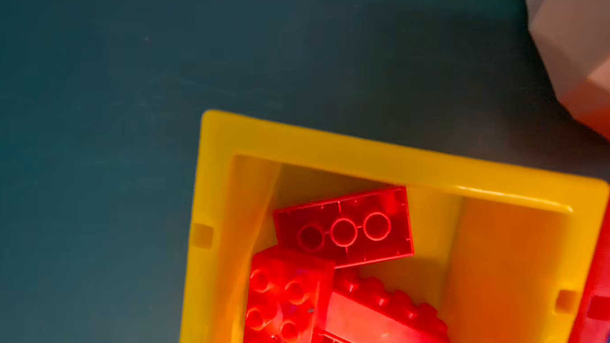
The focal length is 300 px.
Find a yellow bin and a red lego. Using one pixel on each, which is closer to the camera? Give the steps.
Yellow bin: pixel (519, 297), depth ≈ 10.7 cm
Red lego: pixel (352, 230), depth ≈ 14.4 cm
Depths: 10.7 < 14.4
Closer: yellow bin
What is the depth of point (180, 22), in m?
0.156
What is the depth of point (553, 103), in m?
0.154
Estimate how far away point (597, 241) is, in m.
0.092
